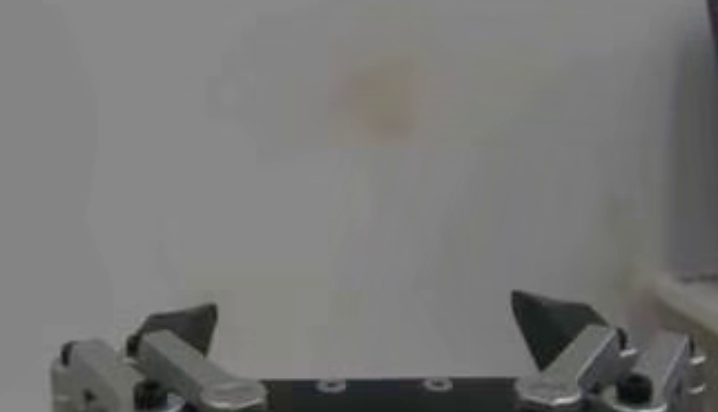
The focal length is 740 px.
camera range to the spot at (273, 7) (meters)	0.569
camera-to-spot at (583, 123) distance (meters)	0.632
distance the spot at (369, 136) to the spot at (273, 7) (meters)	0.129
d(the spot at (583, 123), the spot at (121, 257)) (meters)	0.400
